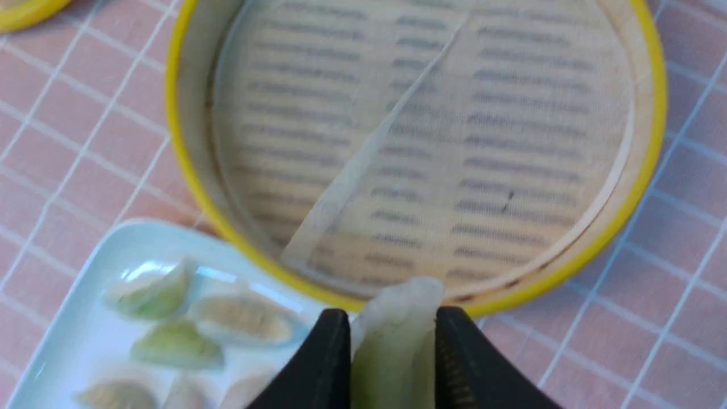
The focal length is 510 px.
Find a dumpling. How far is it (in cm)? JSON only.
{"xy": [172, 345], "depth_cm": 30.2}
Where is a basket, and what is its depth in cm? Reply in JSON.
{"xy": [526, 117], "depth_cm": 28.2}
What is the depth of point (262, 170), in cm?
28.9
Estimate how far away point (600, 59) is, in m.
0.27
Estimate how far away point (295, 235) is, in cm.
28.9
